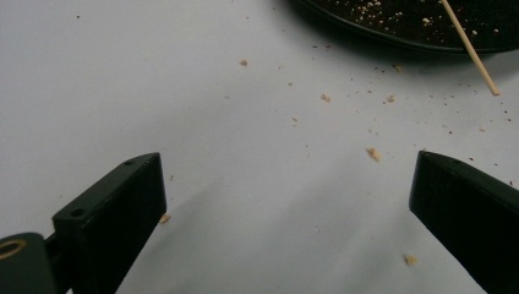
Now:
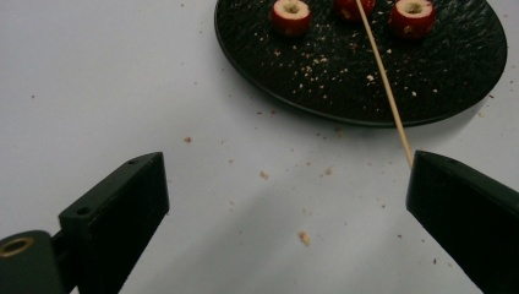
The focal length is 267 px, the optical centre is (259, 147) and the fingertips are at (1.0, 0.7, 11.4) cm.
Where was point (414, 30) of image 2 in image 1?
out of view
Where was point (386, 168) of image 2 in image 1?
[448, 101]
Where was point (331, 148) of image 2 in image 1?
[390, 81]
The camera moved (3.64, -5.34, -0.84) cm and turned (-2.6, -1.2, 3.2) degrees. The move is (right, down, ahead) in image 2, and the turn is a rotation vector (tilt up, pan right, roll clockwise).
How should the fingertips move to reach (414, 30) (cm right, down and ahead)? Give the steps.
Same point in image 1: out of view, so can't triangulate
Depth ≈ 19.1 cm
Right of the camera ≈ 11.2 cm
Down from the camera ≈ -8.5 cm
Offset = (right, down, depth) − fingertips = (11.2, -8.5, 19.1) − (1.0, 0.7, 11.4) = (10.2, -9.2, 7.7) cm
Between the fingers? no
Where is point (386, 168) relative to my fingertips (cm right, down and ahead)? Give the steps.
Same point in image 1: (448, 101)
Lens distortion: small
Without the rotation = (448, 101) rotated by (2.6, 1.2, -3.2) degrees = (455, 77)
Shift in y = 77 − 168 = -91 px
Pixels from centre = 77 − 147 = -70 px
Depth = (focal length × move down − pixels from centre × move ahead) ÷ shift = (267 × (-5.34) − (-70) × (-0.84)) ÷ (-91) = (-1425.78 − 58.8) ÷ (-91) = -1484.58 ÷ (-91) = 16.3 cm
Right of the camera = (x − centre x) × depth ÷ focal length = (386 − 259) × 16.3 ÷ 267 = 7.8 cm
Down from the camera = (y − centre y) × depth ÷ focal length = (168 − 147) × 16.3 ÷ 267 = 1.3 cm
Offset = (right, down, depth) − fingertips = (7.8, 1.3, 16.3) − (1.0, 0.7, 11.4) = (6.8, 0.6, 4.9) cm
Between the fingers? no
